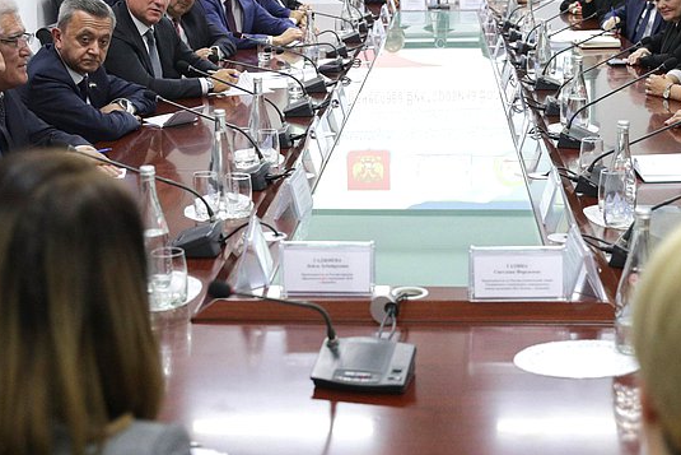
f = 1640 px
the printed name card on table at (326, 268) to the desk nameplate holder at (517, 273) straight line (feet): 1.4
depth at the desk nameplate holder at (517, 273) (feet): 12.3
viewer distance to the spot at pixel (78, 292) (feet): 8.2
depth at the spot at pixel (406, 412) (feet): 10.8
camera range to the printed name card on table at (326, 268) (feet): 12.3
